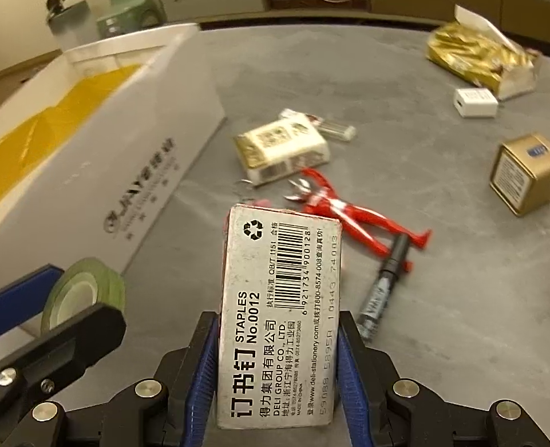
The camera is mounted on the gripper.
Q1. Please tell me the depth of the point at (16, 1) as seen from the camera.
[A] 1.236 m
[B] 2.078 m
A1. [B] 2.078 m

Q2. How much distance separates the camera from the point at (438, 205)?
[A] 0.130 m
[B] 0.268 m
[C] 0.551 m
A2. [B] 0.268 m

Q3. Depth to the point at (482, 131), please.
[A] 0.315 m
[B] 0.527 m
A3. [A] 0.315 m

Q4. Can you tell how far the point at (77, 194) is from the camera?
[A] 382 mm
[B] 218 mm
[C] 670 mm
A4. [B] 218 mm

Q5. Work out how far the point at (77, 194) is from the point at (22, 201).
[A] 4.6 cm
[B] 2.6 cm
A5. [A] 4.6 cm

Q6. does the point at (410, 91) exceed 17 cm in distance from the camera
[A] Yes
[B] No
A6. [A] Yes

